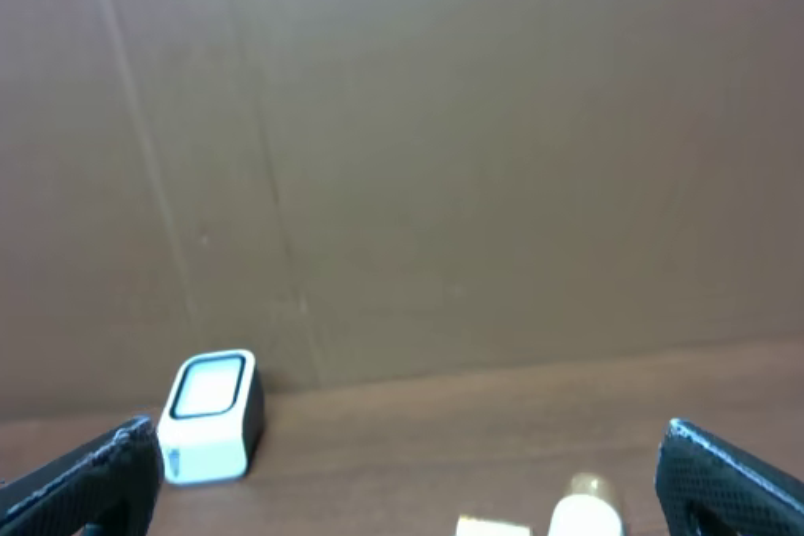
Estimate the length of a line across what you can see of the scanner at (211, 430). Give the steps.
Physical size ≈ 14.3 cm
Opposite edges: (203, 354), (217, 480)
Size in the image = sqrt((217 - 203)^2 + (480 - 354)^2) = 127 px
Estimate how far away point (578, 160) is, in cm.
56.6
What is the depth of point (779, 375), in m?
0.55
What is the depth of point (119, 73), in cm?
56.3
